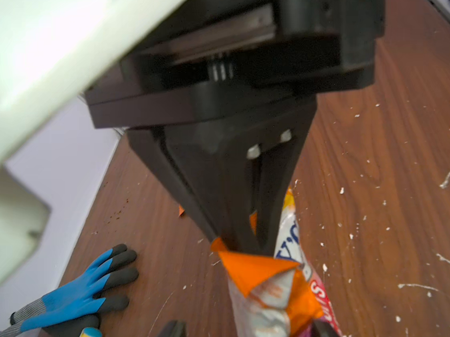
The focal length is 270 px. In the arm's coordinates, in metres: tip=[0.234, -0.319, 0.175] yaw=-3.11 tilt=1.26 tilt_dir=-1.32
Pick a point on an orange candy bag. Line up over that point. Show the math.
Orange candy bag: pixel (269, 319)
Where the gripper would land: (244, 320)
Gap right in the picture ≈ 0.006 m
Gap up in the picture ≈ 0.002 m
Picture right, in the arm's axes = (cos(yaw), sin(yaw)) = (cos(-3.11), sin(-3.11)) = (-1.000, -0.032)
Picture up, in the arm's axes = (-sin(yaw), cos(yaw)) = (0.032, -1.000)
Move = gap right × picture right + gap up × picture up = 0.006 × (-1.000, -0.032) + 0.002 × (0.032, -1.000) = (-0.006, -0.002) m
Target = tip + move = (0.234, -0.319) + (-0.006, -0.002) = (0.228, -0.321) m
Length of the move = √((-0.006)² + (-0.002)²) = 0.006 m
Lined up before the move (within 0.02 m)? 0.006 < 0.02, so yes
